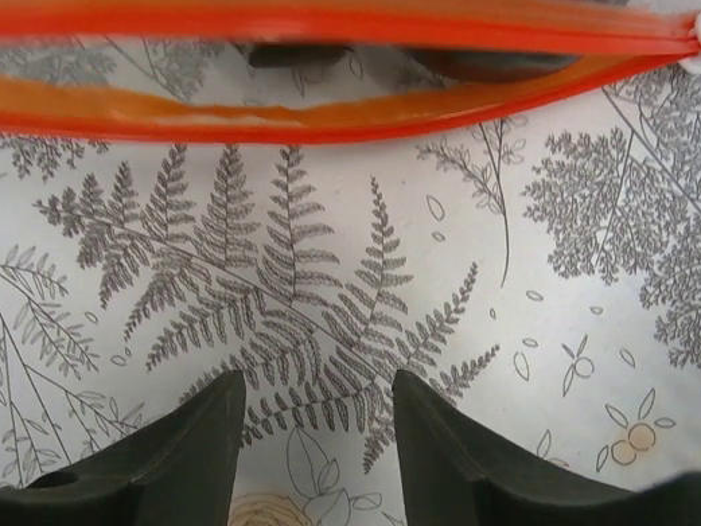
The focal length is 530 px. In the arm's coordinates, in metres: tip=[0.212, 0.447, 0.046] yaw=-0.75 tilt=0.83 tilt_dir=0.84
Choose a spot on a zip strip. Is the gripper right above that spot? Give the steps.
Zip strip: pixel (295, 55)
Where the gripper would land: (319, 371)
Offset right in the image ≈ -0.008 m
Offset up in the image ≈ 0.100 m
Image right, in the arm's axes = (cos(yaw), sin(yaw)) = (cos(-0.75), sin(-0.75)) = (0.732, -0.682)
Image up, in the arm's axes = (-sin(yaw), cos(yaw)) = (0.682, 0.732)
Move = offset right × image right + offset up × image up = -0.008 × (0.732, -0.682) + 0.100 × (0.682, 0.732) = (0.062, 0.079) m
Goal = tip + move = (0.212, 0.447) + (0.062, 0.079) = (0.274, 0.526) m
Distance to move = √(0.062² + 0.079²) = 0.100 m
Lined up (within 0.02 m)? 0.100 ≥ 0.02, so no
